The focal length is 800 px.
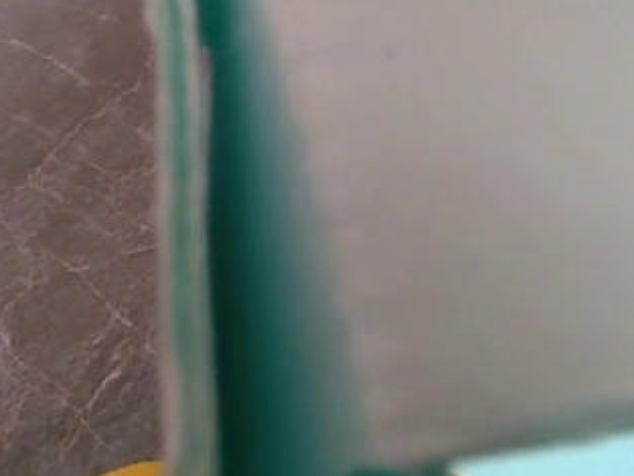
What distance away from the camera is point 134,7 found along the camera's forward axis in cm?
17.8

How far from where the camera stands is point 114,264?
0.463 feet

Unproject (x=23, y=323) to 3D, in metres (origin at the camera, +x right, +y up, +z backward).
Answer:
(-0.050, -0.014, -0.133)

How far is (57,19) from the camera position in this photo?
0.17m

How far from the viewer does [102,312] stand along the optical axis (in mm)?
136

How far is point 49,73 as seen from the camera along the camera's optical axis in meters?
0.16

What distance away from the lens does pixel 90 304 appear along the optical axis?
13.6cm

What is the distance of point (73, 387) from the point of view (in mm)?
128

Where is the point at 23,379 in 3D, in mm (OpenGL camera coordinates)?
(-48, -23, -128)

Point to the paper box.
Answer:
(547, 124)

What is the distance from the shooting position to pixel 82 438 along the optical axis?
0.12 metres
